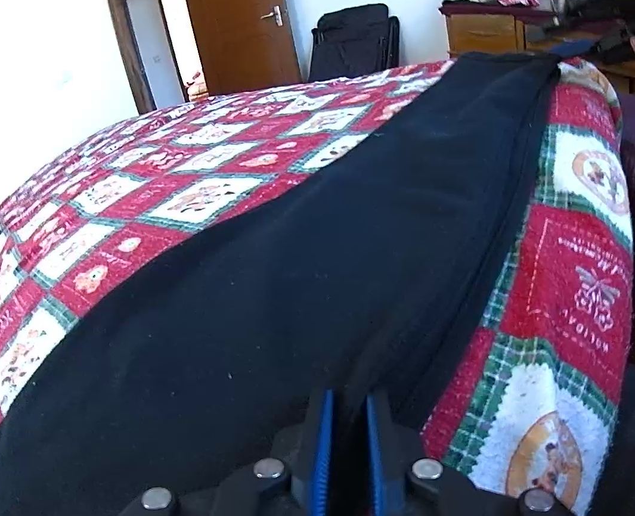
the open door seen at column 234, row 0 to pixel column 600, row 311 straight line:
2.898 metres.
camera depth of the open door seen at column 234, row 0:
2.151 metres.
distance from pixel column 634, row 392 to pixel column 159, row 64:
4.661 metres.
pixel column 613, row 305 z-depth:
0.149 metres.
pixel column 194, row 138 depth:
0.540 metres.
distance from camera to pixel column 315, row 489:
0.069 metres.
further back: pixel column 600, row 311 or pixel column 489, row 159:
Pixel column 489, row 159.
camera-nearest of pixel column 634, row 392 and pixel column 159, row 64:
Pixel column 634, row 392.
